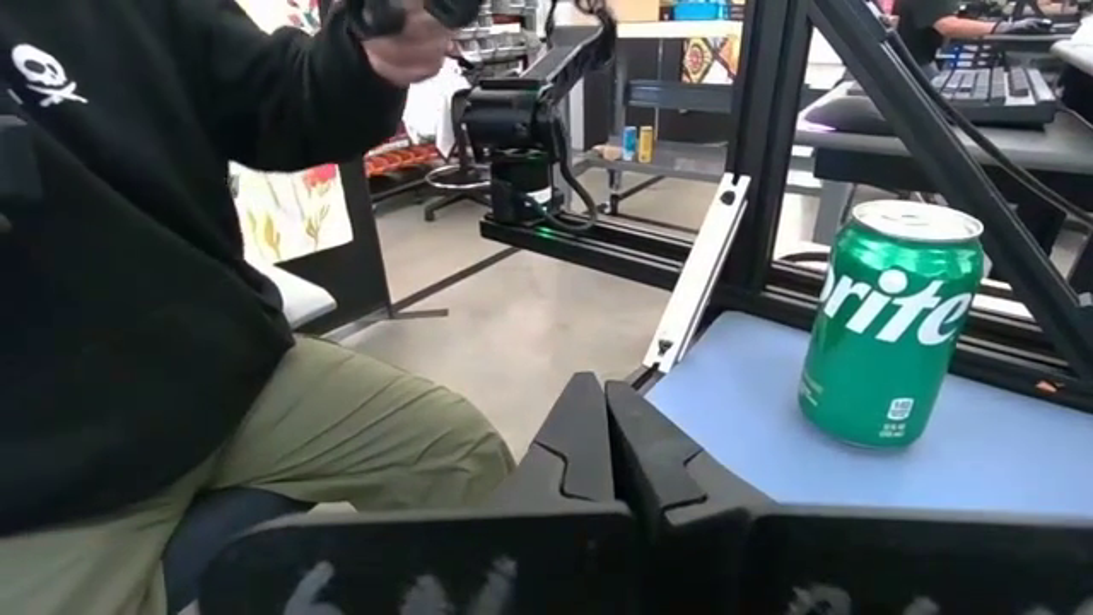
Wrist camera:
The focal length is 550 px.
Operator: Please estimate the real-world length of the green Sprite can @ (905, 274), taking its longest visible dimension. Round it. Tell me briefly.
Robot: Physically, the green Sprite can @ (905, 274) is about 13 centimeters in length.
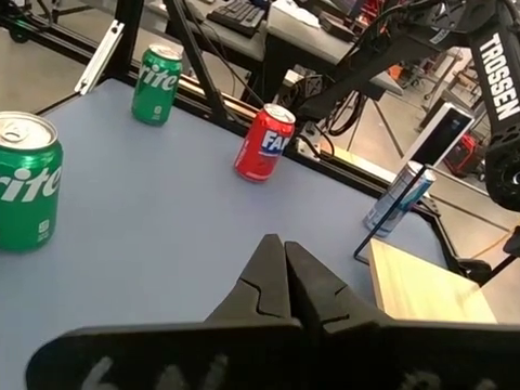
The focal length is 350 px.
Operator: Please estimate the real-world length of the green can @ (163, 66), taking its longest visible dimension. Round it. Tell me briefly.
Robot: Physically, the green can @ (163, 66) is about 13 centimeters in length.
